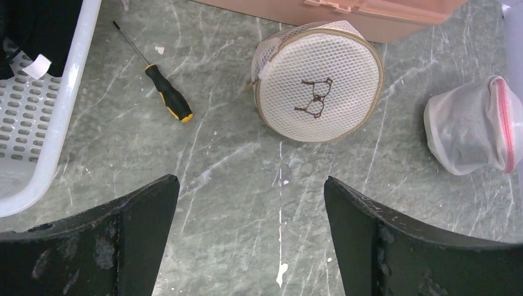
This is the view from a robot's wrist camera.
**Question:** Estimate how far from the lens the bag seen at x=473, y=116 is. I need it in meters. Answer in a sentence.
**Answer:** The camera sees the bag seen at x=473, y=116 at a depth of 0.416 m.

**Question:** Estimate the left/right move needed to align the gripper with the bag seen at x=473, y=116. I need it in meters. Answer in a sentence.
**Answer:** Lining my fingers up with the bag seen at x=473, y=116 takes a sideways move of 0.340 m to the right.

